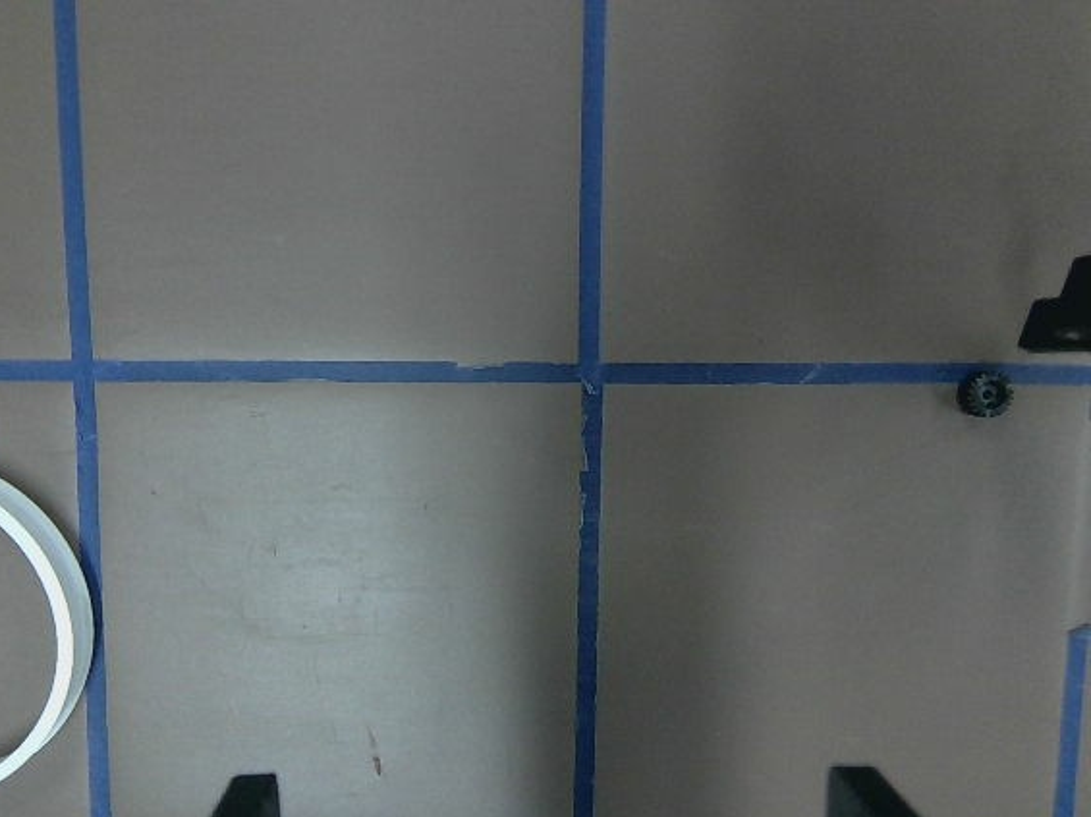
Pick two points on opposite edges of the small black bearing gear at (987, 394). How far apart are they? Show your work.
Actual size ≈ 2.4 cm
Opposite edges: (958, 394), (1012, 394)
Apparent size = 1012 − 958 = 54 px
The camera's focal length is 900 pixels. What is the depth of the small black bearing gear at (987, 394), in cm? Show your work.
Distance = focal length × actual size ÷ apparent size = 900 × 2.4 ÷ 54 = 40.0 cm
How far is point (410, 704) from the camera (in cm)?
44.1
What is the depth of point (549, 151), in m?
0.409
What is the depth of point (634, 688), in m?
0.440
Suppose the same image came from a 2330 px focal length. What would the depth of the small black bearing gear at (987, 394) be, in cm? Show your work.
Distance = focal length × actual size ÷ apparent size = 2330 × 2.4 ÷ 54 = 103.6 cm
